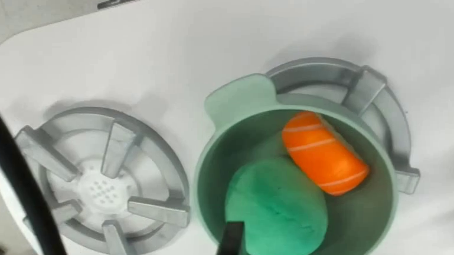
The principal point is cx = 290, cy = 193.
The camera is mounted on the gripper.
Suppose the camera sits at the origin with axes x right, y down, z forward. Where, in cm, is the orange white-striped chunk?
(2.3, -2.0, 24.8)

